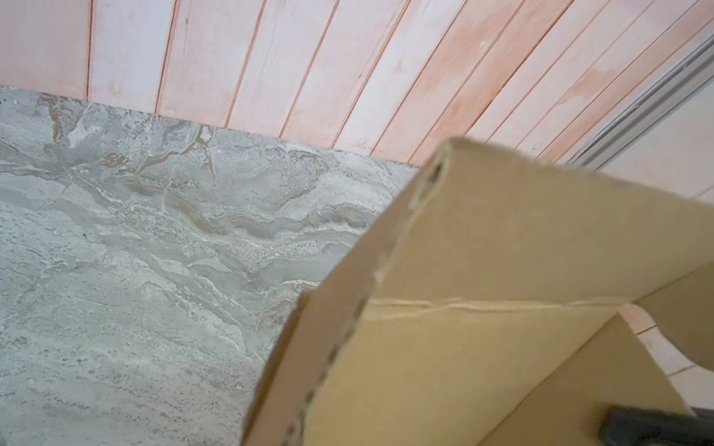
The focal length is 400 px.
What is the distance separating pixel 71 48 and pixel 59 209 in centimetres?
14.1

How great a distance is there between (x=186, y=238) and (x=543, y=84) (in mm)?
518

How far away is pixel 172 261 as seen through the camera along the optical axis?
0.30 meters

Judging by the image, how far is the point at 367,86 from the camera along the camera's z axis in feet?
1.60

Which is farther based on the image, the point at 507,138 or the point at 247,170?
the point at 507,138

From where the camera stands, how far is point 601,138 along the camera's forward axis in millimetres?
751

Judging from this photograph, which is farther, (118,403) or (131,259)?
(131,259)

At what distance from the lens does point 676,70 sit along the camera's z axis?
69.2 centimetres

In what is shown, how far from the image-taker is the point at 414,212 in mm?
65

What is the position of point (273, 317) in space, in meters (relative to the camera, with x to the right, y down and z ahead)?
(-0.071, 0.074, 0.318)

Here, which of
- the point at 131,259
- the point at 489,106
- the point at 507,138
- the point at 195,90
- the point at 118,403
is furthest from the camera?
the point at 507,138

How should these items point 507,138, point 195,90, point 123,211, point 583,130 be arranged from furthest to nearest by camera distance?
point 583,130 > point 507,138 > point 195,90 > point 123,211

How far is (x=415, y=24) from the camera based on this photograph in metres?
0.46

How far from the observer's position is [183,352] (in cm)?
25.9

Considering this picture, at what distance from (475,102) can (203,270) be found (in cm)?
42.8

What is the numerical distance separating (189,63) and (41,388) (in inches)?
11.62

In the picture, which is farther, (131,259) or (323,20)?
(323,20)

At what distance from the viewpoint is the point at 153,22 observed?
13.46 inches

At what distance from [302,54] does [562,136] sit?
18.96 inches

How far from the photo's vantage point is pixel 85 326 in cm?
23.3

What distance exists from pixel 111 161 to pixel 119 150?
0.02 meters

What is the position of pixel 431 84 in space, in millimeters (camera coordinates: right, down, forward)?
(84, -153, 527)

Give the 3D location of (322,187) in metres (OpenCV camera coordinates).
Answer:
(-0.043, -0.036, 0.460)
